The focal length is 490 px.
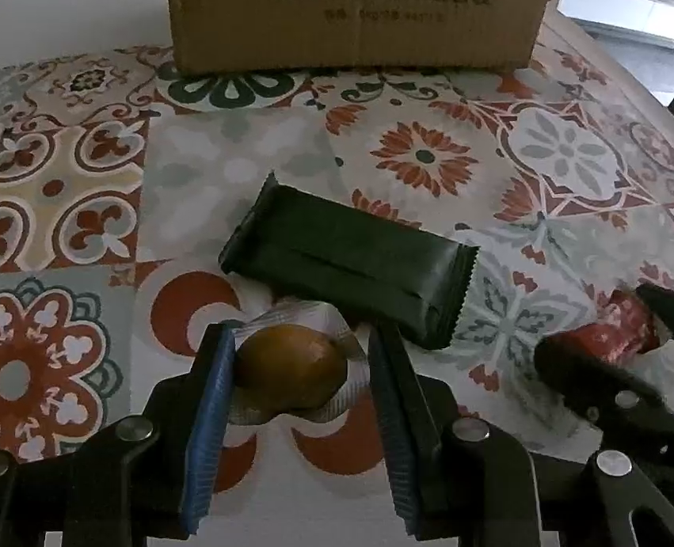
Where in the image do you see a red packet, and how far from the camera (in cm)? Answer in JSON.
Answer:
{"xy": [620, 336], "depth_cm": 15.4}

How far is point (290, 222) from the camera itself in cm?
18.4

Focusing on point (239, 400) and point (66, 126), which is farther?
point (66, 126)

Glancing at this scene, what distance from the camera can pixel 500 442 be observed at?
7.4 centimetres

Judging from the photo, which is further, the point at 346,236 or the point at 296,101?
the point at 296,101

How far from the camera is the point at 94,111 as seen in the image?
0.235 m

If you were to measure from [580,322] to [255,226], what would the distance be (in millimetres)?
136

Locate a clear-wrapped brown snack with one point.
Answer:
[289,369]

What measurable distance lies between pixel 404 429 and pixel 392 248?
0.106m

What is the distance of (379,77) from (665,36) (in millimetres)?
2740

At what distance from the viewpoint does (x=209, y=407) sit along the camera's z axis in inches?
3.34

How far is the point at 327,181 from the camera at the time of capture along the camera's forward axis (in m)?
0.216

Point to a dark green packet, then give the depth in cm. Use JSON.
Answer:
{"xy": [347, 268], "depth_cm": 17.5}

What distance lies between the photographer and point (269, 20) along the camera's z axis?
0.765 feet

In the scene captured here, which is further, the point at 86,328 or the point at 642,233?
the point at 642,233

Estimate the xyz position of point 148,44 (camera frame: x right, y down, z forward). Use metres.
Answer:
(-0.127, -0.153, 0.286)

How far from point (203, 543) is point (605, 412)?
0.119 metres

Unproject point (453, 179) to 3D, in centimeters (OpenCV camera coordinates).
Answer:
(5.6, -4.4, 22.6)

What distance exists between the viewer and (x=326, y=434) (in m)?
0.148

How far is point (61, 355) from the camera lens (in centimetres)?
15.1
